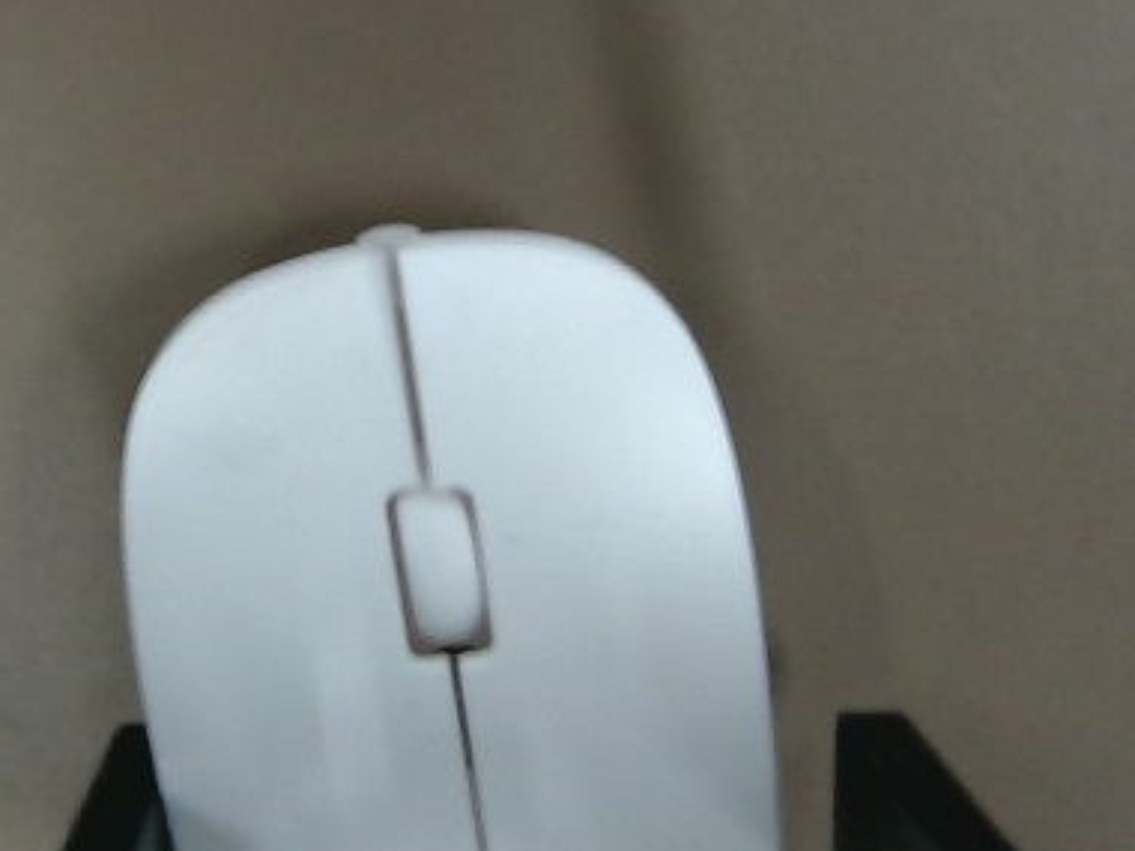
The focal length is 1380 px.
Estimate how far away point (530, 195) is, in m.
0.133
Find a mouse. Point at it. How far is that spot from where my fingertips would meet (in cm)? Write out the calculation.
Where the fingertips would meet: at (508, 784), depth: about 16.0 cm
Mouse: at (446, 604), depth: about 12.5 cm
Forward = object depth - fingertip depth = 12.5 - 16.0 = -3.5 cm
Right of the fingertips: about -0.8 cm
Down from the fingertips: about -2.9 cm
Distance = sqrt(forward^2 + right^2 + down^2) = sqrt((-3.5)^2 + (-0.8)^2 + (-2.9)^2) = 4.6 cm
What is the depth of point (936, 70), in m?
0.132
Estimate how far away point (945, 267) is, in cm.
13.8
